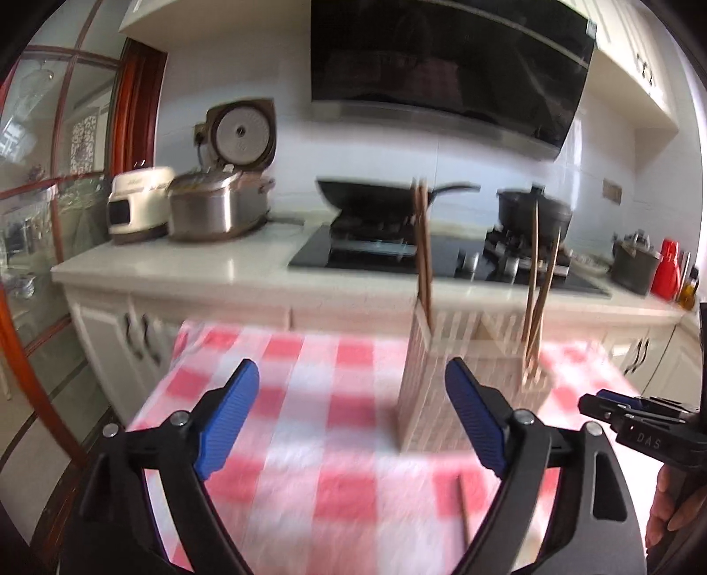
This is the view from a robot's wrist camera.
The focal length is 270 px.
Is the surface at x=351, y=474 or the black hob at pixel x=376, y=252 the nearer one? Reply in plain English.
Between the surface at x=351, y=474 and the black hob at pixel x=376, y=252, the lens is nearest to the surface at x=351, y=474.
From this vantage point, how far off is the rice cooker at pixel x=221, y=212? Reply in plain English.
The z-distance from the camera to the rice cooker at pixel x=221, y=212 is 598 mm.
Report the depth value at the wok at pixel x=376, y=195. Reply in plain English.
The distance from the camera to the wok at pixel x=376, y=195 is 543 mm.
Let me know whether the surface at x=433, y=238 is farther from the camera than 1000 mm. (Y/N)
N
Estimate depth: the surface at x=554, y=197. Reply in plain English.
The surface at x=554, y=197 lies at roughly 873 mm from the camera.
What distance separates the surface at x=328, y=393 from the camera? Reply in plain English.
Seen from the camera, the surface at x=328, y=393 lies at a depth of 334 mm.
Length of the straight line joining the wok at pixel x=376, y=195 and the black hob at pixel x=376, y=252? Reply in plain English.
In the real scene, the wok at pixel x=376, y=195 and the black hob at pixel x=376, y=252 are separated by 128 mm, point to point.
How far does the surface at x=289, y=423 lie from the point of view of this shot? Reply in plain English.
The estimated depth of the surface at x=289, y=423 from the camera is 282 mm.
